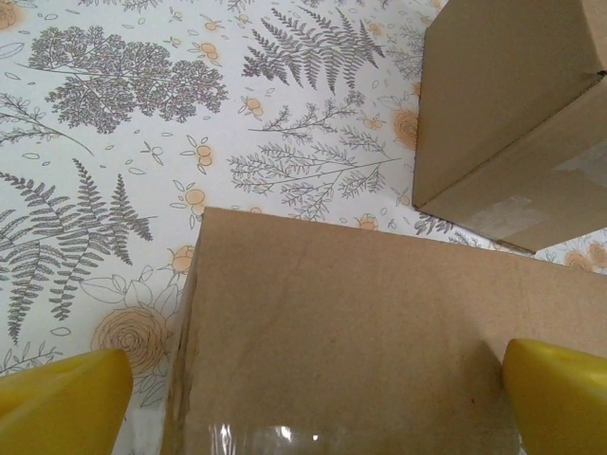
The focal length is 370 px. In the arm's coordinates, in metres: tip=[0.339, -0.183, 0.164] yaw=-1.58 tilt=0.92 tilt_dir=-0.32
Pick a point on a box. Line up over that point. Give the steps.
Box: at (510, 158)
Where the gripper would land: (313, 363)
Offset right in the image ≈ 0.157 m
Offset up in the image ≈ 0.126 m
Image right, in the arm's axes = (cos(yaw), sin(yaw)) = (cos(-1.58), sin(-1.58)) = (-0.009, -1.000)
Image up, in the arm's axes = (-sin(yaw), cos(yaw)) = (1.000, -0.009)
Move = offset right * image right + offset up * image up = 0.157 * (-0.009, -1.000) + 0.126 * (1.000, -0.009) = (0.125, -0.158) m
Target = tip + move = (0.339, -0.183) + (0.125, -0.158) = (0.464, -0.341) m
Distance to move = sqrt(0.125^2 + (-0.158)^2) = 0.201 m
Lined up already (within 0.02 m)? 0.201 >= 0.02, so no
